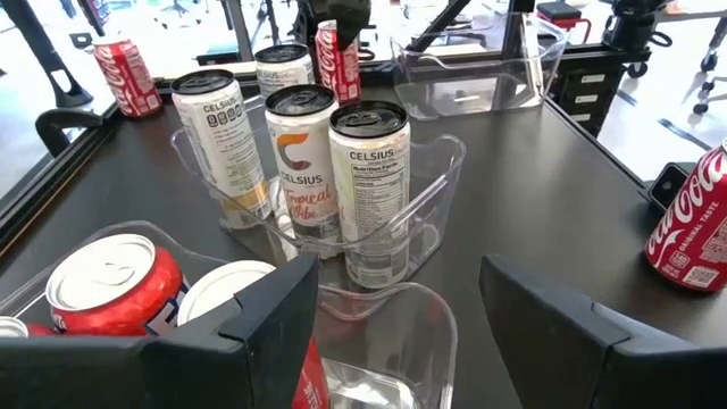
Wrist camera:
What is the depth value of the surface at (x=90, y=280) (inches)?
That's 7.9 in.

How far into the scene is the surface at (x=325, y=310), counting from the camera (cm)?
It's 32.2 cm away.

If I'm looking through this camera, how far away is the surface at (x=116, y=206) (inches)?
About 18.1 in.

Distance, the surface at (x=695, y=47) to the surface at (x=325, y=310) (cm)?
Close to 434.9 cm.

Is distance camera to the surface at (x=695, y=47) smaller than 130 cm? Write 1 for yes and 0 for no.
0

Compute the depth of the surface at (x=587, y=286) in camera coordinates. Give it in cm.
Depth: 33.2 cm.

